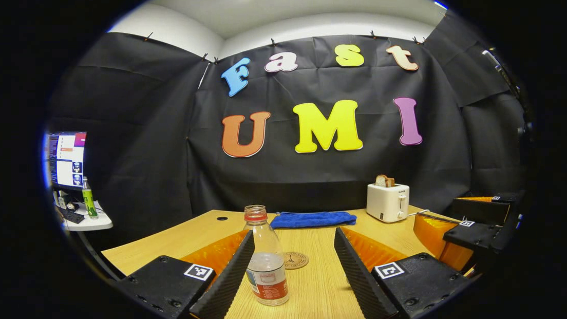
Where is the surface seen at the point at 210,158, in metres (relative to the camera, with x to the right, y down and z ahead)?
(-0.407, -0.008, 0.854)

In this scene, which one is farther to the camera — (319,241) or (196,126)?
(196,126)

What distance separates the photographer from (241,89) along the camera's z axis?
0.97 m

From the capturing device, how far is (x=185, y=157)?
887 mm

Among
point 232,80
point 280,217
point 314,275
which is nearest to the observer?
point 314,275

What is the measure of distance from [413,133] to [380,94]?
11.69 inches

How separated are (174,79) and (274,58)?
29.35 inches

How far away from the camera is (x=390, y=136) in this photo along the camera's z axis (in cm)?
65.8

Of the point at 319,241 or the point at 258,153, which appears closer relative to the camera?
the point at 319,241

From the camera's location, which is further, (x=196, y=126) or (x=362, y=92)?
(x=196, y=126)

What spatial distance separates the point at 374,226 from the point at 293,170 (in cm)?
44.3

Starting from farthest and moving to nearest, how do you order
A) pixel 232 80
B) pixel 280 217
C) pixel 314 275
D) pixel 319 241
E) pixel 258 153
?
pixel 232 80
pixel 258 153
pixel 280 217
pixel 319 241
pixel 314 275

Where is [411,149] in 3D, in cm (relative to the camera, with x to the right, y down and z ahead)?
(62.6, -6.0, 63.1)

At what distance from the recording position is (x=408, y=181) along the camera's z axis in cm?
64.6

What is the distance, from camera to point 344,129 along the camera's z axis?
73.2 cm

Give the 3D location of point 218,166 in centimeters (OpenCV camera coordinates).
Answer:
(-35.1, 4.2, 83.5)

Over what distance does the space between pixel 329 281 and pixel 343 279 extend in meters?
0.03

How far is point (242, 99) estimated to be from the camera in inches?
37.16

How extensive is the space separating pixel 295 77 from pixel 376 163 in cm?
71.6

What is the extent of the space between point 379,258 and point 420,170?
840 mm

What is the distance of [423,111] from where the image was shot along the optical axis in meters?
0.61

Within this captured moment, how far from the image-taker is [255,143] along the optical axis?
825 mm

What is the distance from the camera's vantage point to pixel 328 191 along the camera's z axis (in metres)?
0.70
